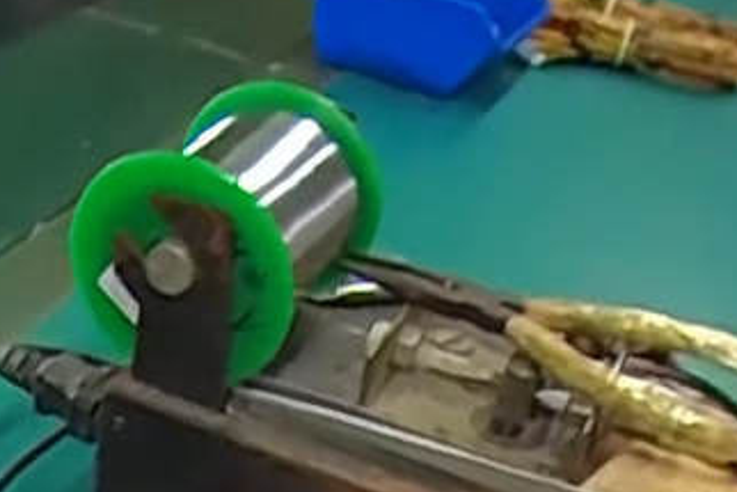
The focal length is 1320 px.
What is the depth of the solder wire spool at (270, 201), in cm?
40.2
